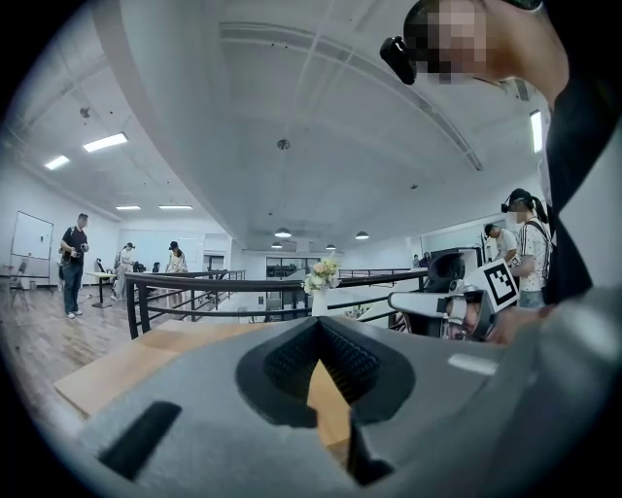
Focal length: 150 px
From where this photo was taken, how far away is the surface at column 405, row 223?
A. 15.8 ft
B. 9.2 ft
A

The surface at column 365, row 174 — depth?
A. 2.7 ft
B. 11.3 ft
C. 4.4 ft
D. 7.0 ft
B

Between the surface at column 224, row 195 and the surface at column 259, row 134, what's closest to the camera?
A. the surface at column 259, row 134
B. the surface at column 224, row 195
A

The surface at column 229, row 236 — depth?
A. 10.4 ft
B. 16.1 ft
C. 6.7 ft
B

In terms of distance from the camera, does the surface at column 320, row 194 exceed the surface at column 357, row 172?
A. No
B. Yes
B

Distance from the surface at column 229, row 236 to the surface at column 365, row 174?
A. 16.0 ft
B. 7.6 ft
A

